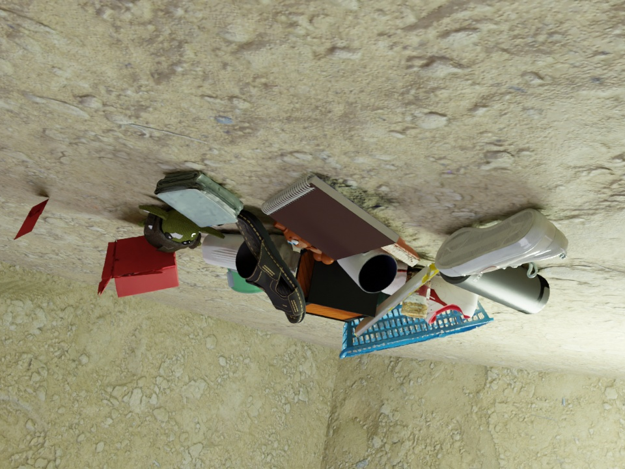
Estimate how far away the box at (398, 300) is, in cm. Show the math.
Opposite edges: (354, 333), (434, 267)
True span parallel to the image plane: about 21.4 cm
Apparent span = sqrt((434 - 354)^2 + (333 - 267)^2) = 104 px
Focal length: about 600 px
Depth = focal length * true span / apparent span = 600 * 21.4 / 104 = 123.5 cm
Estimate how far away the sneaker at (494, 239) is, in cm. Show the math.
Opposite edges: (434, 265), (567, 238)
True span parallel to the image plane: about 21.0 cm
Apparent span = sqrt((567 - 434)^2 + (265 - 238)^2) = 136 px
Depth = focal length * true span / apparent span = 600 * 21.0 / 136 = 92.6 cm
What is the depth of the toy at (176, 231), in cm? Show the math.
Opposite edges: (139, 205), (224, 237)
True span parallel to the image plane: about 18.6 cm
Apparent span = sqrt((224 - 139)^2 + (237 - 205)^2) = 91 px
Depth = focal length * true span / apparent span = 600 * 18.6 / 91 = 122.6 cm
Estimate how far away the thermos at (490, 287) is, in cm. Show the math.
Opposite edges: (441, 273), (538, 312)
True span parallel to the image plane: about 19.3 cm
Apparent span = sqrt((538 - 441)^2 + (312 - 273)^2) = 105 px
Depth = focal length * true span / apparent span = 600 * 19.3 / 105 = 110.3 cm
